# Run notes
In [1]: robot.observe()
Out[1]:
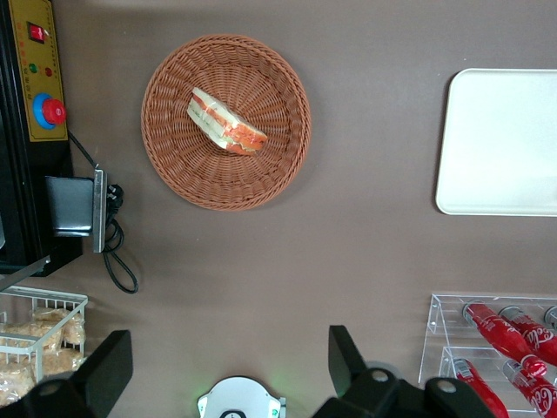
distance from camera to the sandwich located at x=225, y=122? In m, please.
0.514 m

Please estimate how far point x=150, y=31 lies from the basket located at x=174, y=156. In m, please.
0.225 m

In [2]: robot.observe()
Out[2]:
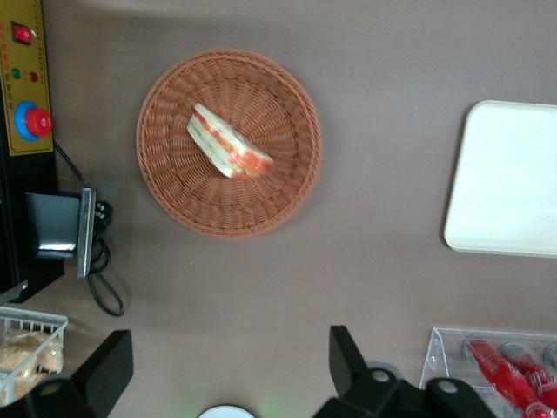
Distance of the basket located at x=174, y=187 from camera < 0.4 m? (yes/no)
no

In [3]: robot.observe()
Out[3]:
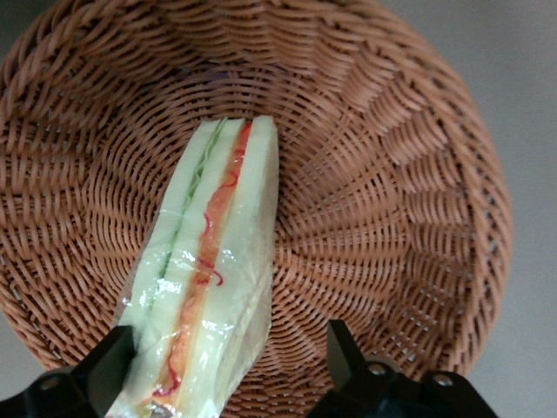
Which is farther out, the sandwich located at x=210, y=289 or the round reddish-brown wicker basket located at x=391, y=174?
the round reddish-brown wicker basket

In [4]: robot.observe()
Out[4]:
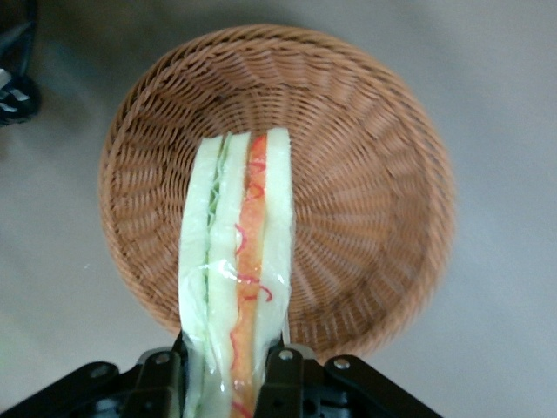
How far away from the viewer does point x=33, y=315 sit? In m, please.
0.423 m

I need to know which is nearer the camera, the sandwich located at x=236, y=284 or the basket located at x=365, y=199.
the sandwich

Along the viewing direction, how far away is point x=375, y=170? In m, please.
0.285 m

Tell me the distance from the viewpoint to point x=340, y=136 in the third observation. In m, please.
0.189 m

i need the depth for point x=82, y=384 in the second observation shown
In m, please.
0.107 m

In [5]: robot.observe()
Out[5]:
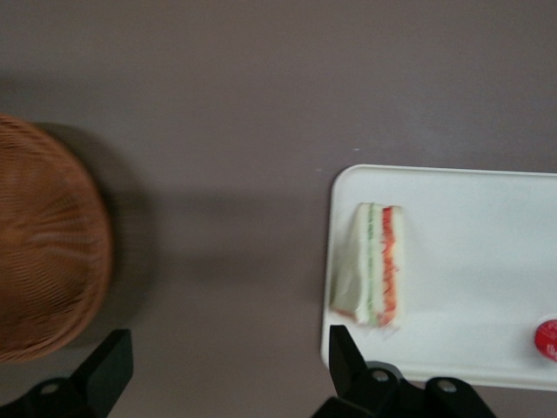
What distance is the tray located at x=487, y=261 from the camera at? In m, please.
0.405 m

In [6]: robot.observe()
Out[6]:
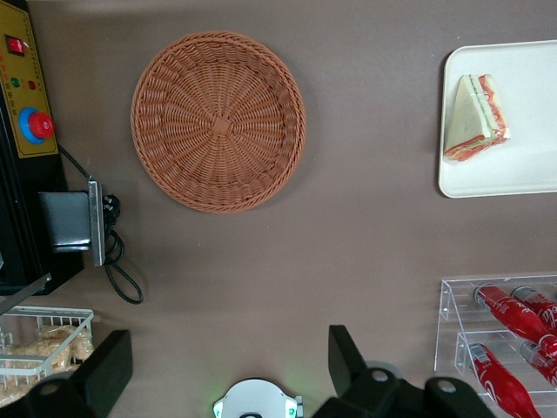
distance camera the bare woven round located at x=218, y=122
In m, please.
0.602 m

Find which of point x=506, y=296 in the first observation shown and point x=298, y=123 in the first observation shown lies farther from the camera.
point x=506, y=296 in the first observation shown

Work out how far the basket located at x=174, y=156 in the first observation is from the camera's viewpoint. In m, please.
0.622 m

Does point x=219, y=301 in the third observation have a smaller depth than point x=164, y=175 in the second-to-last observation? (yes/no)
yes

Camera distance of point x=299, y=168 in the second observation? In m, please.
0.571 m

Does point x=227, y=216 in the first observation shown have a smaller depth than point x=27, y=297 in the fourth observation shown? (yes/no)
no

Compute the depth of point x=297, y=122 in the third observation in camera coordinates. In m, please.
0.191 m

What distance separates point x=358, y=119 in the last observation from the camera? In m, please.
0.614 m

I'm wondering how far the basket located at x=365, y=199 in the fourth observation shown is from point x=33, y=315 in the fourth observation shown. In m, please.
0.430 m

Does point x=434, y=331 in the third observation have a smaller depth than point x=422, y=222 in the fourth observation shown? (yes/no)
yes

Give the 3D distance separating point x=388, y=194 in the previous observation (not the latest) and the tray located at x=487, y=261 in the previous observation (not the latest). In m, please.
0.146 m

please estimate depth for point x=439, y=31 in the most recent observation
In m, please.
0.577 m

